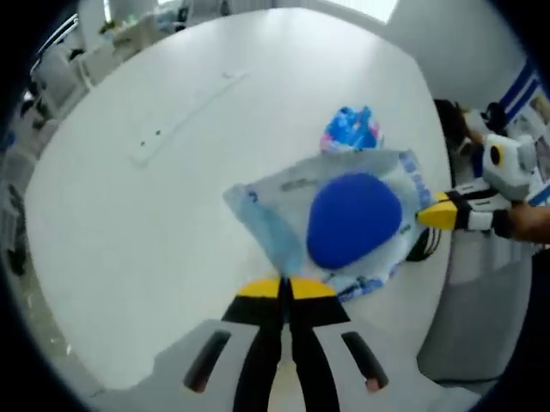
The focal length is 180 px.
### Is pixel <386, 276> more remote from the camera than pixel <215, 79>? Reply YES or NO.
NO

### Camera-to-pixel <140, 127> range? Answer in meters. Round it. Tell me briefly.
0.24 m, roughly.

### Is pixel <162, 196> in front of pixel <332, 312>, as seen from the camera? Reply YES or NO.
NO

### Depth of pixel <143, 202> from the viewer? Answer in meters. Round it. Tell me briefly.
0.20 m or so.

### Now find how far pixel <143, 202> is from pixel <386, 276>. Answer in meters. Round it. Tell me briefly.
About 0.31 m.

